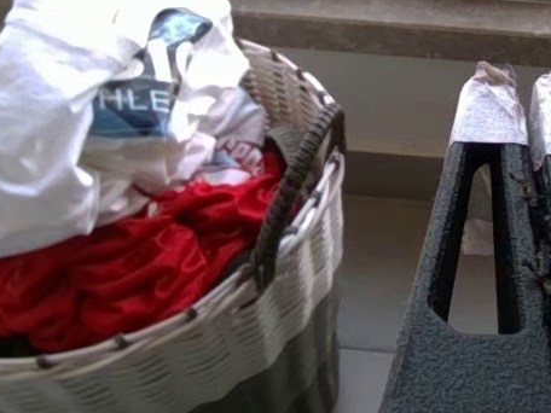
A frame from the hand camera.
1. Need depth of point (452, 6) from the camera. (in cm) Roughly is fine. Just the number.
86
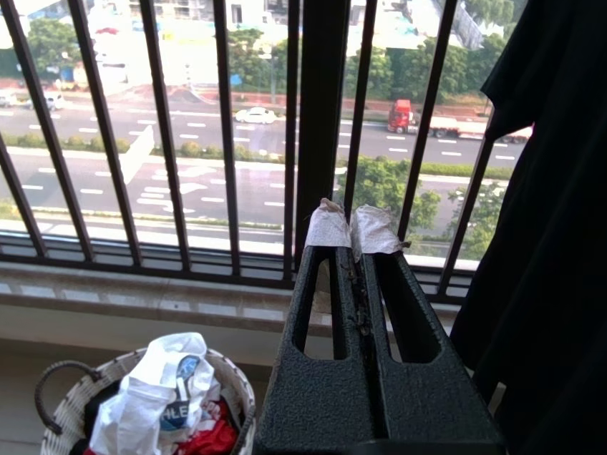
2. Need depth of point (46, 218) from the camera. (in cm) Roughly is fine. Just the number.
119
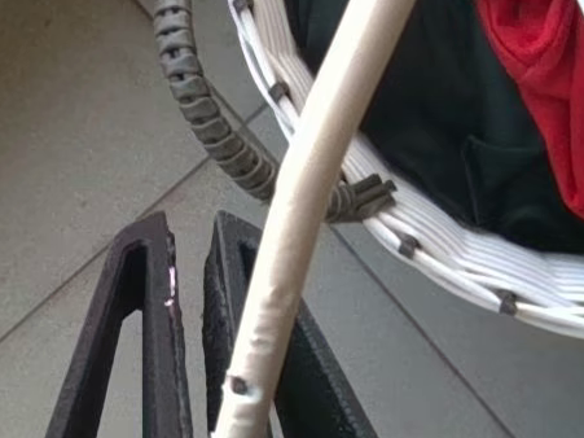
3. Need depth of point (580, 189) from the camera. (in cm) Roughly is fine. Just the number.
38
